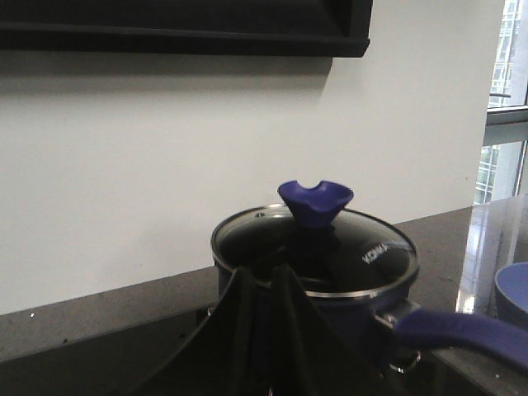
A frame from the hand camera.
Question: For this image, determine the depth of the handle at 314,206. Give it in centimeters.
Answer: 32.3

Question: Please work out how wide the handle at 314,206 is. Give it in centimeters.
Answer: 4.8

